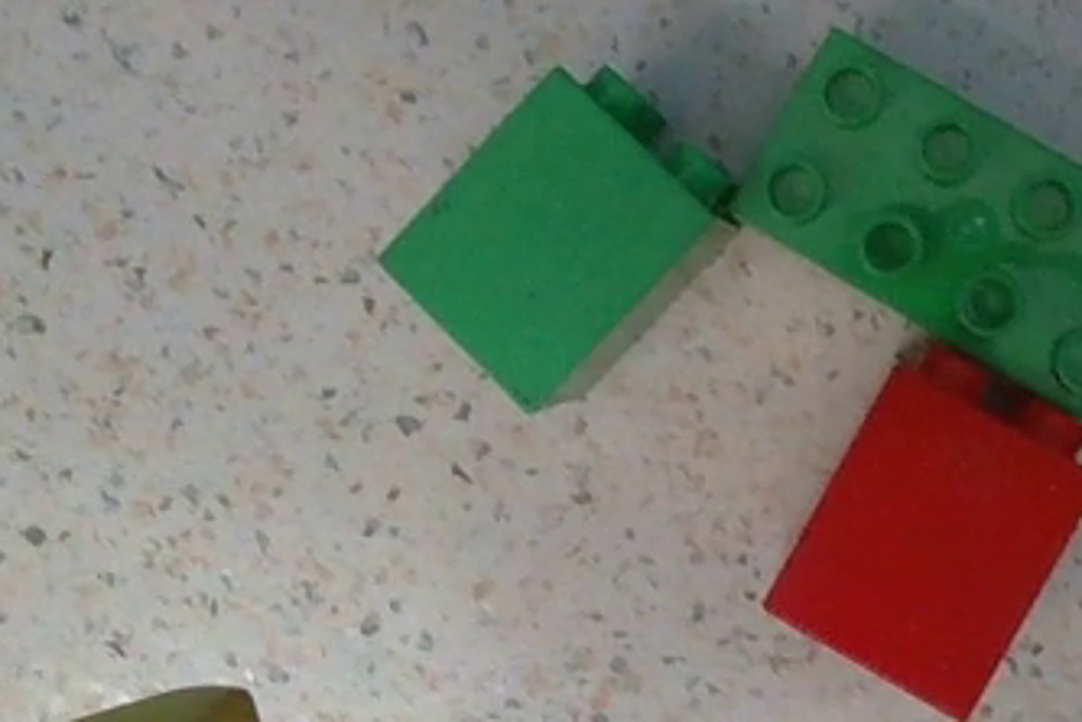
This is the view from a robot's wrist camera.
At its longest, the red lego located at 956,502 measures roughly 44 millimetres.
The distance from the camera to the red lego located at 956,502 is 170 millimetres.
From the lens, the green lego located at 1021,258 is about 182 millimetres away.
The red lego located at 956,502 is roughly 31 millimetres across.
